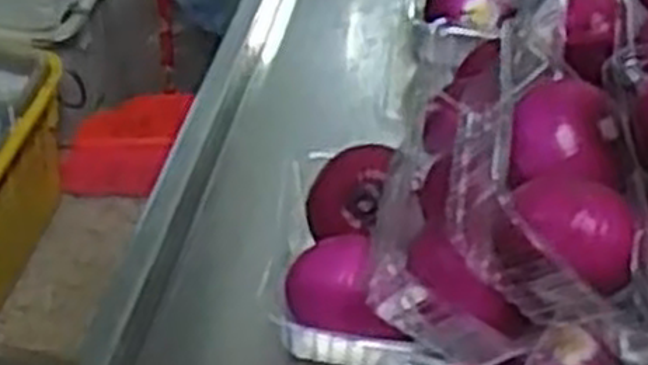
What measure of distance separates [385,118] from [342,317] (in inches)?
11.28

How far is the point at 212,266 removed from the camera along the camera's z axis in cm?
74.9

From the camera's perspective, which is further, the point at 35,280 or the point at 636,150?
the point at 35,280

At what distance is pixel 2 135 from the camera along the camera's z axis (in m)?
1.55

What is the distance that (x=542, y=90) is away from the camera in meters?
0.68

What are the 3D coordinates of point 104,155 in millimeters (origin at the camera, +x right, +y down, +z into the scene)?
(-366, -45, 1823)

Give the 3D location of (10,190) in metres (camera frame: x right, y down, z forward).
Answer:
(-0.452, 0.012, 1.567)

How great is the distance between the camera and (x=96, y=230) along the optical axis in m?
1.82

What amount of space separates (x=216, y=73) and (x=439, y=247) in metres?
0.31

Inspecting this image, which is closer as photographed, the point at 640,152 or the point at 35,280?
the point at 640,152

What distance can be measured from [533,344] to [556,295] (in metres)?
0.05

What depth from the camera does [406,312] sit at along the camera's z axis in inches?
24.90

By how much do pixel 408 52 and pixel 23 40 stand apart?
86.4cm

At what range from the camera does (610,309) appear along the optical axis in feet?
2.00

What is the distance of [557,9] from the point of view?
0.76 m

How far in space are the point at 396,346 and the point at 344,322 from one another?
37 millimetres

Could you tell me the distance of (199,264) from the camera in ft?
2.46

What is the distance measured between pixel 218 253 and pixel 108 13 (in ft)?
3.46

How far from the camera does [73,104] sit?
1.73 metres

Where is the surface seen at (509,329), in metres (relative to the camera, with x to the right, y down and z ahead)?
(0.104, 0.082, 0.639)
